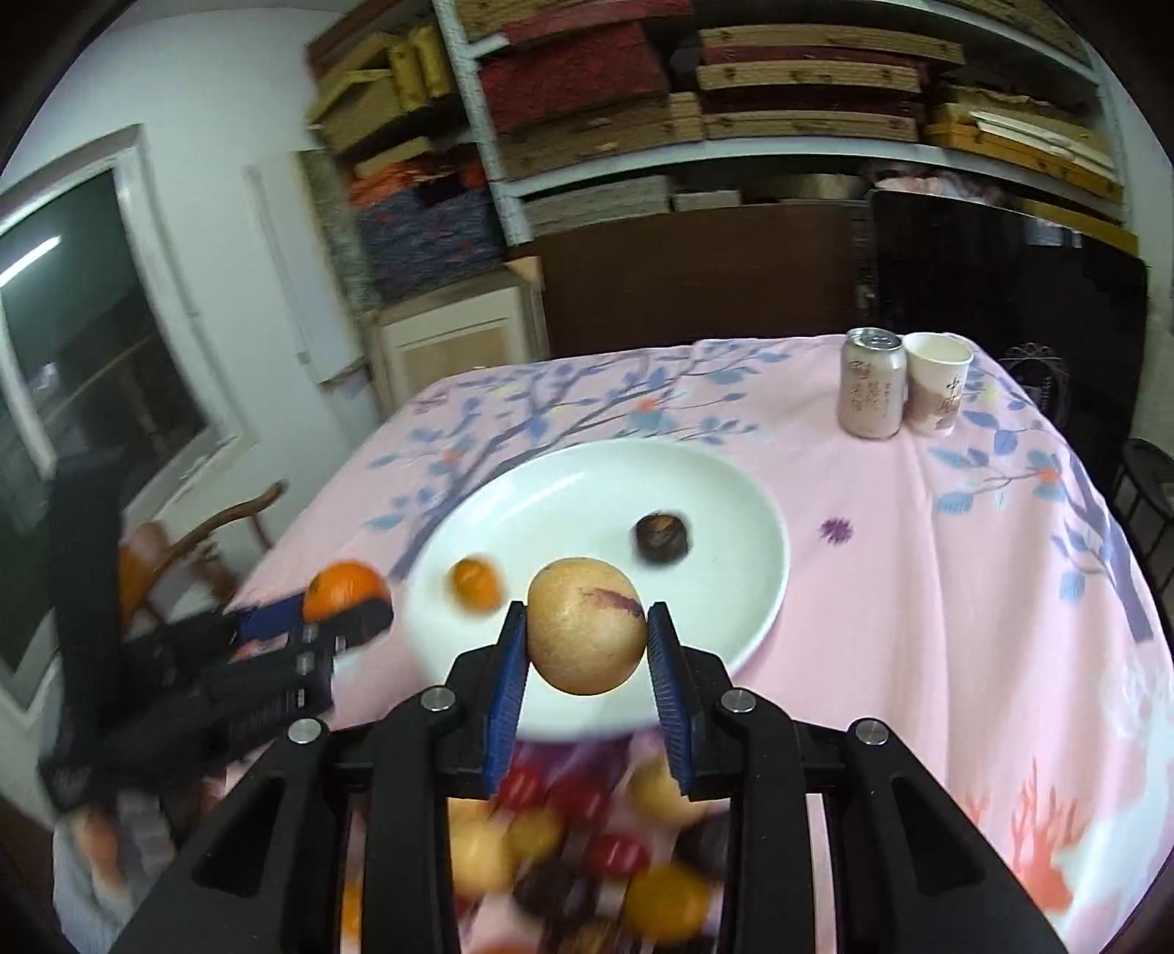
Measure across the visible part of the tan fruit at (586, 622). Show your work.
Real span: about 3.9 cm
Edge pixels: (585, 557), (588, 696)
Span in the image = sqrt((588 - 585)^2 + (696 - 557)^2) = 139 px
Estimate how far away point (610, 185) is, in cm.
96.0
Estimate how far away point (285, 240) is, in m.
0.999
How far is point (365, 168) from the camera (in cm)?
108.4
